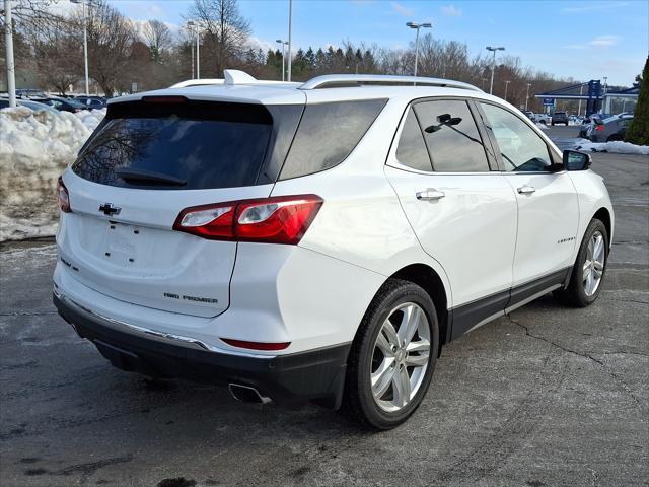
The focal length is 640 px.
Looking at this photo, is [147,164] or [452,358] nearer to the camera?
[147,164]

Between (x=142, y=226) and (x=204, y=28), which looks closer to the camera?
(x=142, y=226)

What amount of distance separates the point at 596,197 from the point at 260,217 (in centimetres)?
370

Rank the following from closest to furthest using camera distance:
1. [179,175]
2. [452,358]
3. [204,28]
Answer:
[179,175] < [452,358] < [204,28]

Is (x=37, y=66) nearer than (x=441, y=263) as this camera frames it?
No

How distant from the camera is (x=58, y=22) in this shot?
51.2 ft

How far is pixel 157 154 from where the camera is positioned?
3084mm

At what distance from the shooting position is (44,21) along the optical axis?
50.6 feet

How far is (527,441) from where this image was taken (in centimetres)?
335

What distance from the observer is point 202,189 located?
2814mm

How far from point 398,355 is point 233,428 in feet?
3.17

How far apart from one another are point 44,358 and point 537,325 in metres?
3.70

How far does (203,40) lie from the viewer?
54469 mm

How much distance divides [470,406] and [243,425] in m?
1.31

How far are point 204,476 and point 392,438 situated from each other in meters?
0.99

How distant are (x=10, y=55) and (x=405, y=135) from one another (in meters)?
15.6

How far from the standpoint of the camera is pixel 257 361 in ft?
8.96

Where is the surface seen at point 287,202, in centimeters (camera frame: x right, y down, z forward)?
(-16, -17, 274)

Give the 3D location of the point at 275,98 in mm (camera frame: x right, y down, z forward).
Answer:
(-227, -666, 2967)

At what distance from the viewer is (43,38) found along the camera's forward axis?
16750 mm

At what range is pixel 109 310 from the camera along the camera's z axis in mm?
3090

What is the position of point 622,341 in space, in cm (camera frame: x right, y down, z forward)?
(224, 74, 484)

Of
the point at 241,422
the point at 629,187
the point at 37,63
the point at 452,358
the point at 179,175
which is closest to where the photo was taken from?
the point at 179,175
